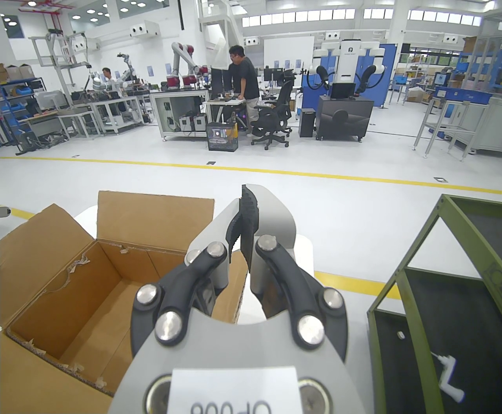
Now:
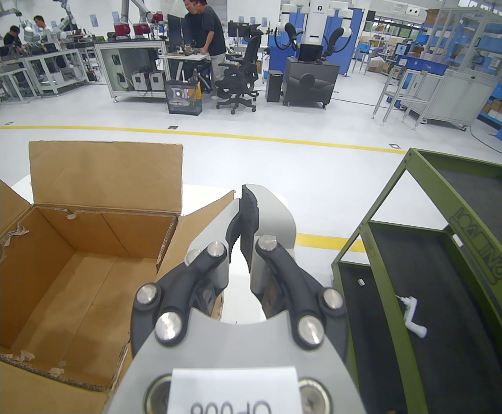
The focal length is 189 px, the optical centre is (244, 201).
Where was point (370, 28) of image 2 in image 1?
[406, 60]
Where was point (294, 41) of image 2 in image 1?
[326, 82]
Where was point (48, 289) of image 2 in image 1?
[96, 310]
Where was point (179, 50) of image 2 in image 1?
[220, 96]
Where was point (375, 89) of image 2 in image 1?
[416, 119]
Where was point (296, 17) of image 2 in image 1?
[328, 59]
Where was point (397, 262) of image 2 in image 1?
[437, 316]
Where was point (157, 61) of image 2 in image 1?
[201, 106]
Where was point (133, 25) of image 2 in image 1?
[182, 77]
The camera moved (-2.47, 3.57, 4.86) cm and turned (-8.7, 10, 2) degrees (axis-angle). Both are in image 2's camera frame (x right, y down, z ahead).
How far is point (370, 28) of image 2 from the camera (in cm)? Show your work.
Same point in image 1: (406, 60)
Lens distortion: too large to triangulate
Depth ≈ 519.3 cm
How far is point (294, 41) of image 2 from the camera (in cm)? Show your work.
Same point in image 1: (326, 82)
Lens distortion: too large to triangulate
Depth ≈ 272.2 cm
